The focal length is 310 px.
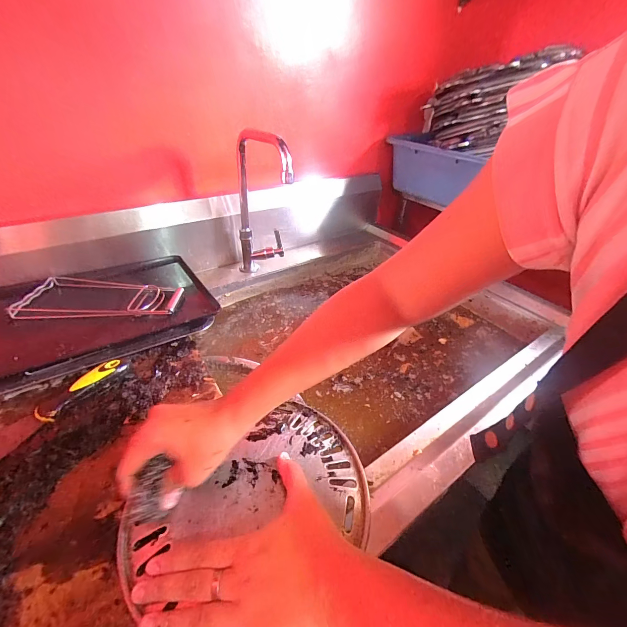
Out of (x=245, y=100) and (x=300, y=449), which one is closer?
(x=300, y=449)

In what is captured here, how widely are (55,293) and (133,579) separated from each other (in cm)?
54.8

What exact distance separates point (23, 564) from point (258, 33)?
919 mm

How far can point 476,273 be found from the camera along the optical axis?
0.261m

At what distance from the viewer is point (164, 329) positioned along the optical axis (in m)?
0.498

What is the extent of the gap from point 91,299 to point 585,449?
78.2cm

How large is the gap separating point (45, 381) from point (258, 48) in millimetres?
764

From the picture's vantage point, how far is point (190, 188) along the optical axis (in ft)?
2.380

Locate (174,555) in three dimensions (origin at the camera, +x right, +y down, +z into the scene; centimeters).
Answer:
(-11.7, 20.3, 25.7)

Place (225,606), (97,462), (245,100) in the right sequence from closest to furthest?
(225,606), (97,462), (245,100)

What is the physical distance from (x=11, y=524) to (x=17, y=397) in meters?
0.184

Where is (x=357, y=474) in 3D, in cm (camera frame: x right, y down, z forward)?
(4.9, 17.8, 33.7)

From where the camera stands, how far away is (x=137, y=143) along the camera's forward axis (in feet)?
2.038

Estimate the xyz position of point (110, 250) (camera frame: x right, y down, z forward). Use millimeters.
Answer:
(-420, -131, 633)

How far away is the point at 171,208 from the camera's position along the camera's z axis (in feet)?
2.196

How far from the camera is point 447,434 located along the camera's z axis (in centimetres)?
42.1

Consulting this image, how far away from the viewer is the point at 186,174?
27.99 inches

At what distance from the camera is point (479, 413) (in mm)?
444

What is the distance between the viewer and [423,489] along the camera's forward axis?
1.158ft

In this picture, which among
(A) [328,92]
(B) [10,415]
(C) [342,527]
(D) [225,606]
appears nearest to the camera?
(D) [225,606]

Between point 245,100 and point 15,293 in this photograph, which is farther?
point 245,100

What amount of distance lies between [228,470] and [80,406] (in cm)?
21.9

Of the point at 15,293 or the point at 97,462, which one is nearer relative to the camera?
the point at 97,462
